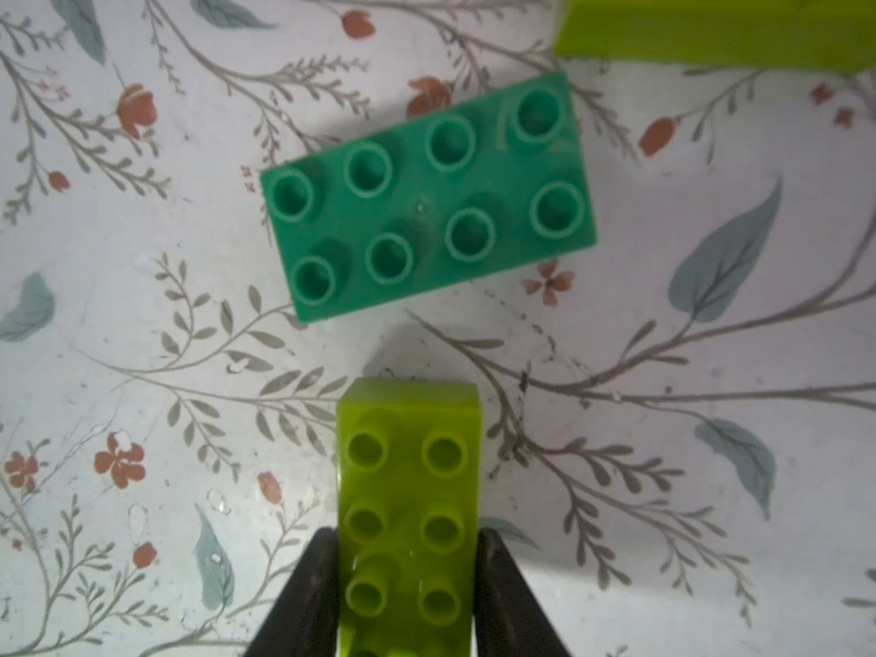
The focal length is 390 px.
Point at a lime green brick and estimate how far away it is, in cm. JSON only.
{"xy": [409, 462], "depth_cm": 8.4}
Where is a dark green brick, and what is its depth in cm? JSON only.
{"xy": [427, 197], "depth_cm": 7.7}
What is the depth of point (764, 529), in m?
0.097
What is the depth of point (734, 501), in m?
0.097
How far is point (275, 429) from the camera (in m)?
0.110
